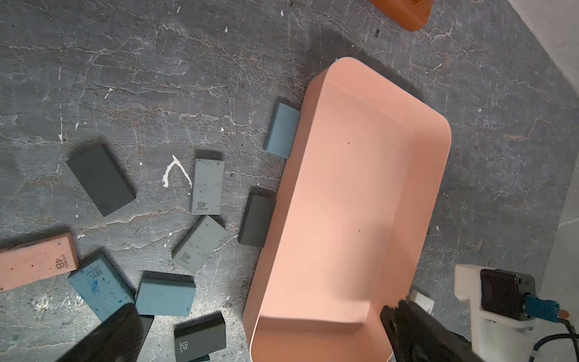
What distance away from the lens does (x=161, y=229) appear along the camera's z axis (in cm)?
20.9

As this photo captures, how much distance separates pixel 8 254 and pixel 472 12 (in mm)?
544

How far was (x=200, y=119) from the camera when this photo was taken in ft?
0.699

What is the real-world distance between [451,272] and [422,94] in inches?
9.94

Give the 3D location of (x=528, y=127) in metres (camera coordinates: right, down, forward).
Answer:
(0.408, -0.087, 0.480)

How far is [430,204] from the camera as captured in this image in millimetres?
312

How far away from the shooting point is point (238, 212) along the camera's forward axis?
240 mm

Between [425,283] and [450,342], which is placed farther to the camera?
[425,283]

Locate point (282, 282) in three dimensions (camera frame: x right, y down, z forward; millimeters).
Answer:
(-8, 97, 272)

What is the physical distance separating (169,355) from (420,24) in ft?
1.297

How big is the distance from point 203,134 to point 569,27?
600 millimetres

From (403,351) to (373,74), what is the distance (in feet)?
0.711

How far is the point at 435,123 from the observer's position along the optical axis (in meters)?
0.304

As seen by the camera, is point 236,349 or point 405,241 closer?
point 236,349

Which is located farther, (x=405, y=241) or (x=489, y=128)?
(x=489, y=128)

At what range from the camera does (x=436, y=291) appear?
40.3cm

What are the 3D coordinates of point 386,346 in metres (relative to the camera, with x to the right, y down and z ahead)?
(0.108, 0.176, 0.313)

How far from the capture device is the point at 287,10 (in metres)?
0.238

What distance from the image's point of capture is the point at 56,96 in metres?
0.165

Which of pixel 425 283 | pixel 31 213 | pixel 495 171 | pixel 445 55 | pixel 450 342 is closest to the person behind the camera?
pixel 450 342

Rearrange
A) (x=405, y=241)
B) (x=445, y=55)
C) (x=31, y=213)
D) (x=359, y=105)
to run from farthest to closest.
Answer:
(x=445, y=55), (x=405, y=241), (x=359, y=105), (x=31, y=213)

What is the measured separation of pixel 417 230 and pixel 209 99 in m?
0.265

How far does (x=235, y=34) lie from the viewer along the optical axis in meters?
0.218
